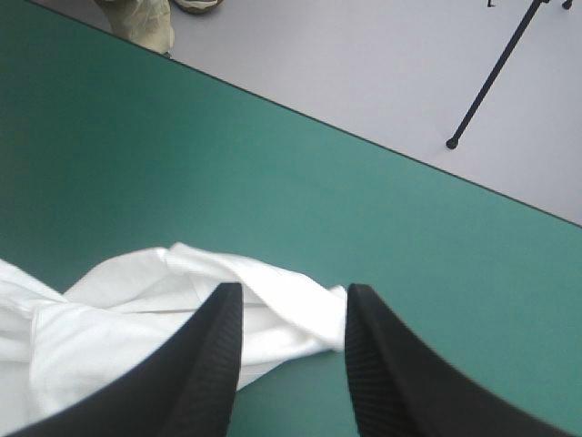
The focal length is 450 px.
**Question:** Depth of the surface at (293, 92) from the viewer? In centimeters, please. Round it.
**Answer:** Close to 118 cm.

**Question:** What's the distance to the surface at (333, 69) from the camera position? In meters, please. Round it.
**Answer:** Roughly 1.24 m from the viewpoint.

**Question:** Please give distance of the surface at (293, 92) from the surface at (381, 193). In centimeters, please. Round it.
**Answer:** Straight line: 87 cm.

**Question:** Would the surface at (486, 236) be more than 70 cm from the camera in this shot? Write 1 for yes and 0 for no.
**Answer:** 0

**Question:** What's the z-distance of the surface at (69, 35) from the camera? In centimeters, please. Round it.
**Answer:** Its depth is about 38 cm.

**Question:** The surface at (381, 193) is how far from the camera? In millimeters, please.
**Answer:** It's 353 mm away.

